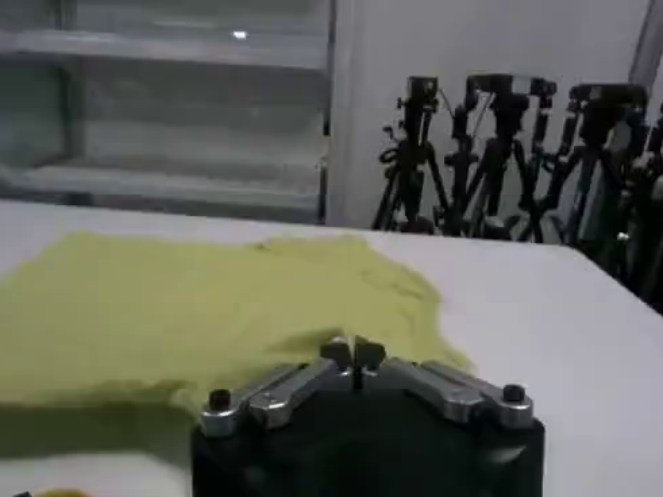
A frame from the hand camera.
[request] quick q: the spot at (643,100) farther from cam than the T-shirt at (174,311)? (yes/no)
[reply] Yes.
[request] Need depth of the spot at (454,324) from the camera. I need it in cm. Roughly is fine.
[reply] Approximately 49 centimeters.
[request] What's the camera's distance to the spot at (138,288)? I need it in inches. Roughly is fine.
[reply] Approximately 20 inches.
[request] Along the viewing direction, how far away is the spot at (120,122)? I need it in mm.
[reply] Approximately 1593 millimeters.
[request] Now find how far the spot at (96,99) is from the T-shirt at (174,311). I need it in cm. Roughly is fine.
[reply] Approximately 141 centimeters.
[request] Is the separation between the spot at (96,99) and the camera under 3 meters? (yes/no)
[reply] Yes.
